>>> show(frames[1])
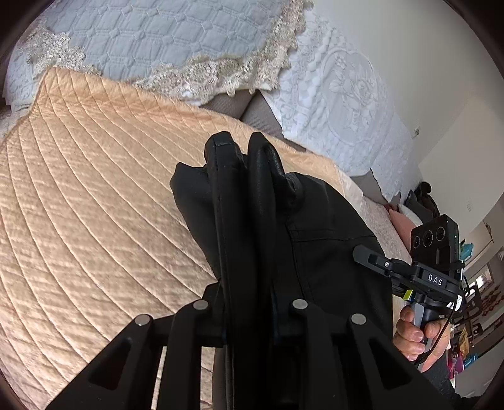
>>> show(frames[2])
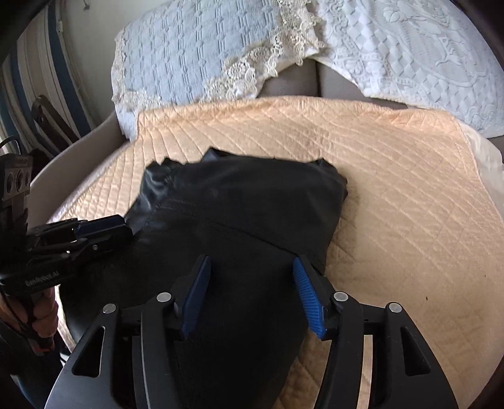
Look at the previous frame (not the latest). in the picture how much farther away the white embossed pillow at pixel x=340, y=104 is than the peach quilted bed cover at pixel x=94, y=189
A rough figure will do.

By about 346 mm.

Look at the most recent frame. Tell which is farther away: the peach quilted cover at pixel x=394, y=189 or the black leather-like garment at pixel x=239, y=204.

The peach quilted cover is more distant.

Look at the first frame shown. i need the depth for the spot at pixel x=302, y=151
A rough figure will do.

Roughly 570 mm from the viewpoint.

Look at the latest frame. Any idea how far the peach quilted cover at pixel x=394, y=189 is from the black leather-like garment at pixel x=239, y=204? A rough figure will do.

Approximately 200 mm.

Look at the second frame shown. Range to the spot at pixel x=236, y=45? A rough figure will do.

329 mm.

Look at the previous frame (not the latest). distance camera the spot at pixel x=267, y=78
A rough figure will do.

The camera is 392 mm from the spot at pixel x=267, y=78.

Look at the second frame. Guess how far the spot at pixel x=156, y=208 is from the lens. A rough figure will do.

Maybe 154 mm.

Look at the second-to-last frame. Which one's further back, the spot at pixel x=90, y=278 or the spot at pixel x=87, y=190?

The farther one is the spot at pixel x=87, y=190.

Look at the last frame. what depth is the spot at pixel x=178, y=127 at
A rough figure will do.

The spot at pixel x=178, y=127 sits about 472 mm away.

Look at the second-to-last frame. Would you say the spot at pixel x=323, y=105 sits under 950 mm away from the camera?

Yes

